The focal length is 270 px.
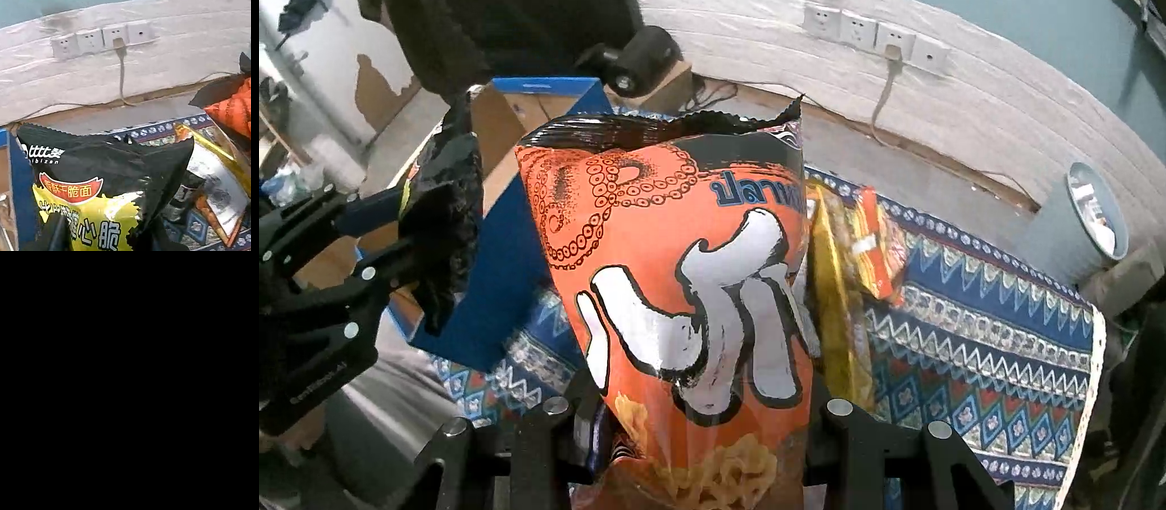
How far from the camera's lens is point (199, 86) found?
3.637 ft

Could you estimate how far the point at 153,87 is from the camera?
1.059m

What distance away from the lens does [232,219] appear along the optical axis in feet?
0.970

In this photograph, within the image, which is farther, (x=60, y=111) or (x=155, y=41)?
(x=60, y=111)

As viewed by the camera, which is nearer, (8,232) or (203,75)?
(8,232)

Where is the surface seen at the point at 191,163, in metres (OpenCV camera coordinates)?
(0.080, 0.044, 0.316)

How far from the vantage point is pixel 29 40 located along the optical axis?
806 millimetres

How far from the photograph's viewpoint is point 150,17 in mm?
864

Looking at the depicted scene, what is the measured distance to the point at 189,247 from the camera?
303 millimetres

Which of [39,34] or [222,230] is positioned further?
[39,34]

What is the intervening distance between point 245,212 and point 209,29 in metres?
0.783

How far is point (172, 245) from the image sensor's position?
9.0cm

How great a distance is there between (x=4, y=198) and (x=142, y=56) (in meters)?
0.743

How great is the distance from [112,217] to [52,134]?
57mm

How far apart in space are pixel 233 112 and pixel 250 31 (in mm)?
1036

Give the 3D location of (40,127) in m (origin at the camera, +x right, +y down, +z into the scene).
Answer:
(-0.046, 0.001, 0.140)

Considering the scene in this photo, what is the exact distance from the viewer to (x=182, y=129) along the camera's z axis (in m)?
0.383

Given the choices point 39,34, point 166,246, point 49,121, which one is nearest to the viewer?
point 166,246

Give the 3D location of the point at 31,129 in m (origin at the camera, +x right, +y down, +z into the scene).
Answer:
(-0.050, 0.001, 0.138)

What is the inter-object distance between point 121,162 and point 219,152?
0.279m

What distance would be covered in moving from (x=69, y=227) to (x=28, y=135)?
5.5 centimetres

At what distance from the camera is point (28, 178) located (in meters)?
0.316

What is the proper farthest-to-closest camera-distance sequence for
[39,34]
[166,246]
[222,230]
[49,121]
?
[49,121]
[39,34]
[222,230]
[166,246]
